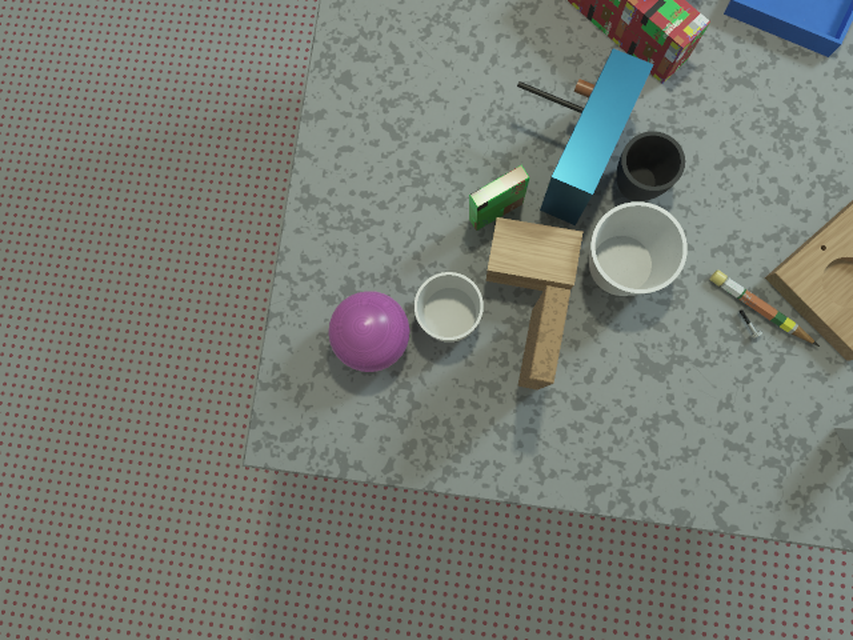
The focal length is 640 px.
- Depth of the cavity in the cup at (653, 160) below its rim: 0.047 m
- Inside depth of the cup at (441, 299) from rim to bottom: 0.037 m
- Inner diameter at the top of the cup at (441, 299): 0.052 m
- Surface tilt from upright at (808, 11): 90°
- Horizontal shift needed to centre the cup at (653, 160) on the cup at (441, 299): 0.203 m
